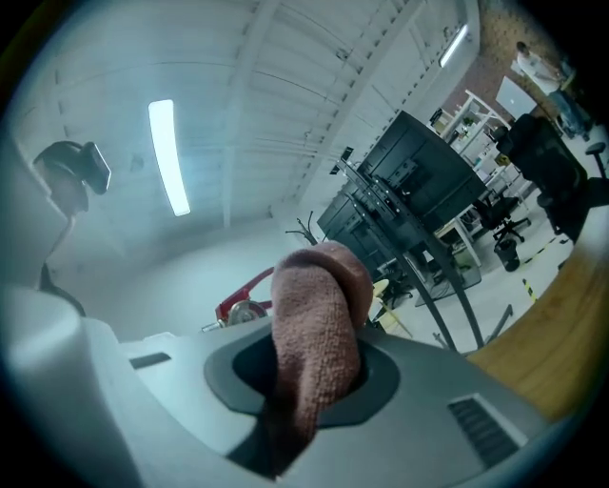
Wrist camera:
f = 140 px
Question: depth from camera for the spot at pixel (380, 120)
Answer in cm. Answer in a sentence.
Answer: As far as I can tell, the spot at pixel (380, 120) is 219 cm from the camera.

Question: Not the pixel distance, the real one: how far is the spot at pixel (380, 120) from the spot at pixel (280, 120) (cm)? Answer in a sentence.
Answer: The vector from the spot at pixel (380, 120) to the spot at pixel (280, 120) has a length of 218 cm.

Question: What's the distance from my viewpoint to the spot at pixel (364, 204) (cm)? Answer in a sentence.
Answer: The spot at pixel (364, 204) is at a depth of 96 cm.

